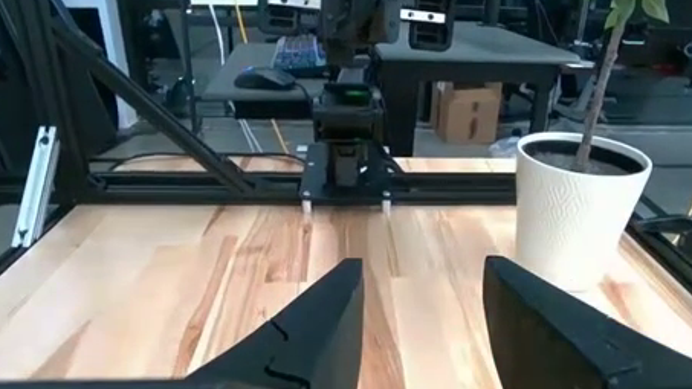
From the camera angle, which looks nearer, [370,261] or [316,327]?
[316,327]

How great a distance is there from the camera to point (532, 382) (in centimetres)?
7.8

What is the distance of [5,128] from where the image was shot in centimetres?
242.9

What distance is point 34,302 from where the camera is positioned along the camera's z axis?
48.2cm

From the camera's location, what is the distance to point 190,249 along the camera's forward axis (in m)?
0.57

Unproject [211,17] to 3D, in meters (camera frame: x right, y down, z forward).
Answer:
(-0.799, -1.065, 3.029)

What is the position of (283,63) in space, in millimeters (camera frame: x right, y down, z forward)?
(-135, -290, 1104)

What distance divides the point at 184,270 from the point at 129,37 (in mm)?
3240

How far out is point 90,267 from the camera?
53.3 centimetres

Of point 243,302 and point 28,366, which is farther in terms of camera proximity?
point 243,302

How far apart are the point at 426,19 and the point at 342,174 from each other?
0.25 m

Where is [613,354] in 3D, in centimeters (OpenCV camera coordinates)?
(3.4, 2.1, 6.1)

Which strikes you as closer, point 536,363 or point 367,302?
point 536,363

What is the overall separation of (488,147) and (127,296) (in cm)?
298.9

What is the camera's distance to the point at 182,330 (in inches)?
17.62

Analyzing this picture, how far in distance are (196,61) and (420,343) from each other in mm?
3132

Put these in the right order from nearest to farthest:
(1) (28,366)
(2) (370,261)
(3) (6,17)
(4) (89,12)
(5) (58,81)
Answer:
(1) (28,366)
(2) (370,261)
(5) (58,81)
(3) (6,17)
(4) (89,12)

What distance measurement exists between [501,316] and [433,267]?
0.45 metres

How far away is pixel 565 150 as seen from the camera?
514mm

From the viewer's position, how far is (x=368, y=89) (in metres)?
0.62

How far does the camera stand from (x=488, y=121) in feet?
10.74

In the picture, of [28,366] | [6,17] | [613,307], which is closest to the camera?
[28,366]

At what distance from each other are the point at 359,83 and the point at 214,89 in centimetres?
44.5
